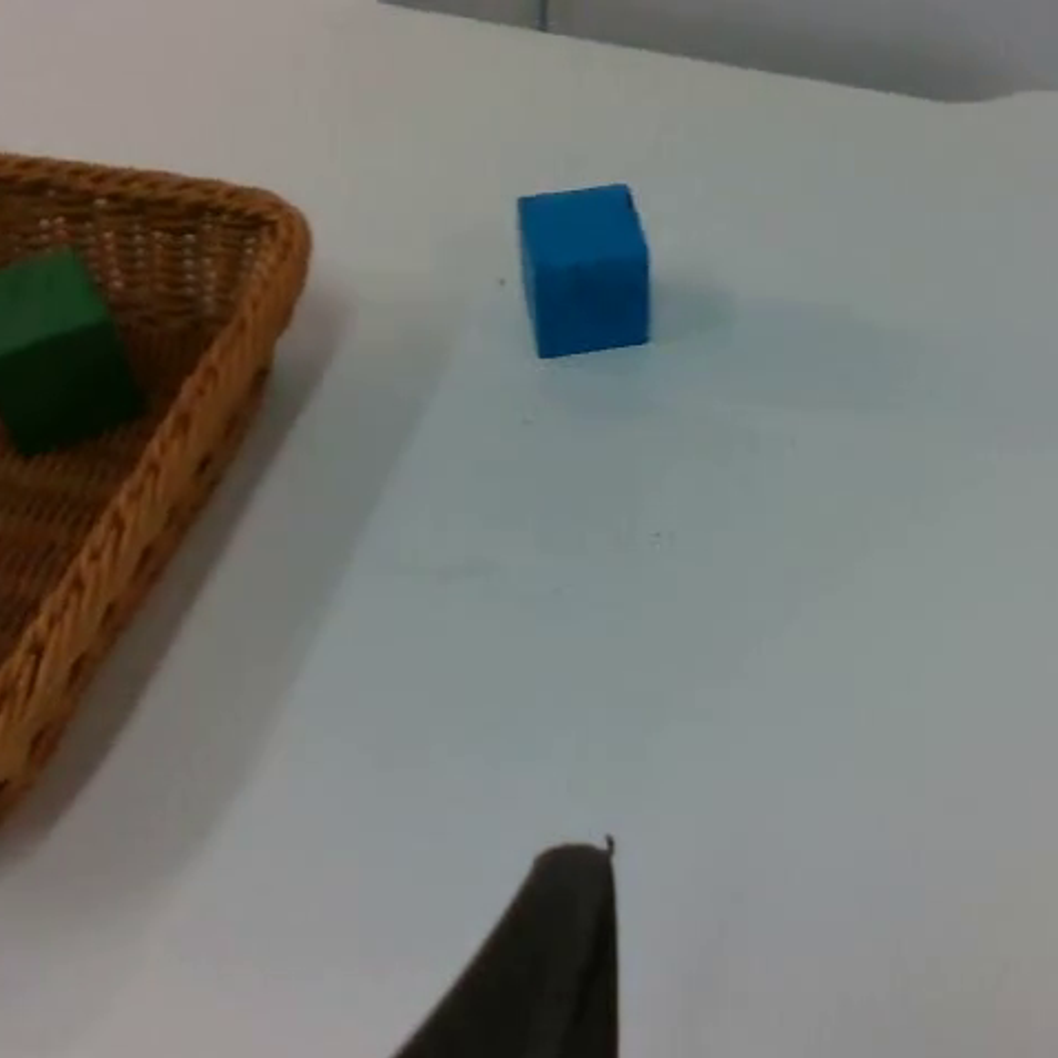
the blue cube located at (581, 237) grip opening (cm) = 5.0
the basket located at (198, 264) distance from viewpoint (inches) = 22.1
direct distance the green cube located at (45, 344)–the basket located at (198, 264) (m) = 0.085
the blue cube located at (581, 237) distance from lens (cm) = 55.4
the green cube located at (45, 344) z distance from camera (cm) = 49.4
